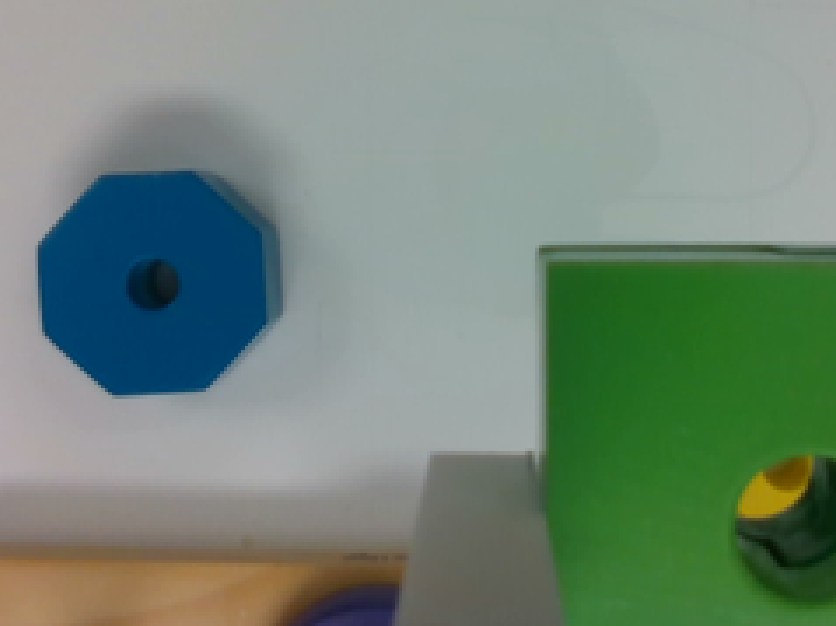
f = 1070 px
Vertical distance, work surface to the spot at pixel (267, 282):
0.023 m
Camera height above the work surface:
0.371 m
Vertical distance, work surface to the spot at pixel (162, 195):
0.027 m
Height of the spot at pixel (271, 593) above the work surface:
0.022 m
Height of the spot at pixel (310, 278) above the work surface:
0.000 m
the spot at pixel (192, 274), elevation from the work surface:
0.027 m
